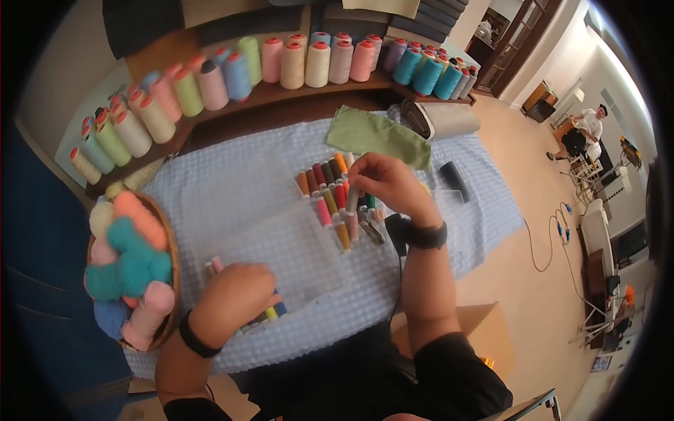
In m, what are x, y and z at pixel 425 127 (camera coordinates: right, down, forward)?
(0.247, -0.227, 0.509)

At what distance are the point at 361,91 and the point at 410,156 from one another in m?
0.243

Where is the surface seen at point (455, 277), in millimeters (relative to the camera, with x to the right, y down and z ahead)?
(276, 147, 416)

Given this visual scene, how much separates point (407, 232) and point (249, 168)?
1.110 ft

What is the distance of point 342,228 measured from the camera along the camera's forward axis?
0.408m

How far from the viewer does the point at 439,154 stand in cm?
53.6

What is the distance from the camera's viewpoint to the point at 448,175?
0.499m

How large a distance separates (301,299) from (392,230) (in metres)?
0.196

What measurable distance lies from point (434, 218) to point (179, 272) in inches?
16.10

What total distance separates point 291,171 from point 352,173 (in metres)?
0.164

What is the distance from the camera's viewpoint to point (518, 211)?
0.531 meters

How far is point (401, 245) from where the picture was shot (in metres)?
0.342

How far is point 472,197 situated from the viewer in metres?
0.500

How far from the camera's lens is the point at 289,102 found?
0.505 metres

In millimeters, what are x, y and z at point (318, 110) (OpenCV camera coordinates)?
(-37, -265, 521)

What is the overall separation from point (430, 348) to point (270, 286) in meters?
0.275

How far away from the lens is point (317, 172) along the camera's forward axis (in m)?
0.445

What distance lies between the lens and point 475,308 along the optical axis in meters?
0.718
